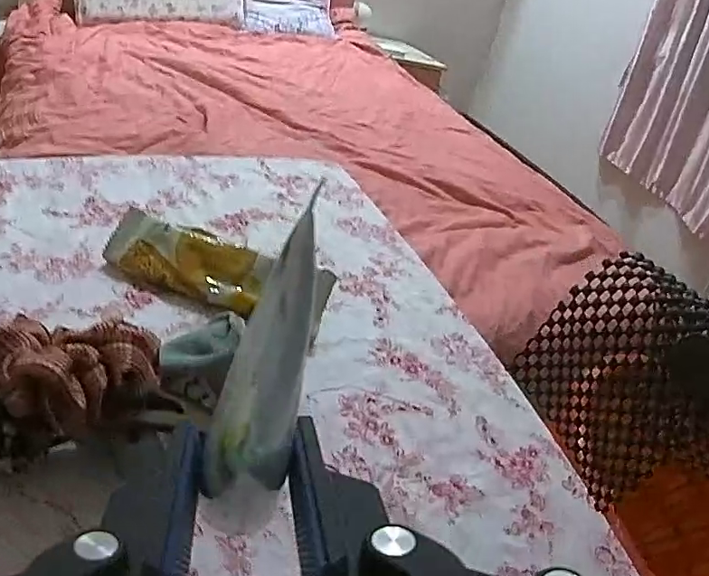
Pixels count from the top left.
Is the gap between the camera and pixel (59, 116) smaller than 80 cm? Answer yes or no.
no
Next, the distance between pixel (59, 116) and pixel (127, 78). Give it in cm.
31.0 cm
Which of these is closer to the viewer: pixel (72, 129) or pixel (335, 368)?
pixel (335, 368)
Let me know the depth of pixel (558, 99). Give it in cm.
277.9 cm
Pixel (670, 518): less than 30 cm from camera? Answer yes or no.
no
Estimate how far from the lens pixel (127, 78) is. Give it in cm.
130.0 cm
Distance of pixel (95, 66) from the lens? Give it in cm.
129.8 cm
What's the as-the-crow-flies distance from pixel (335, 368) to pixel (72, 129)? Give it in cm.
96.3 cm
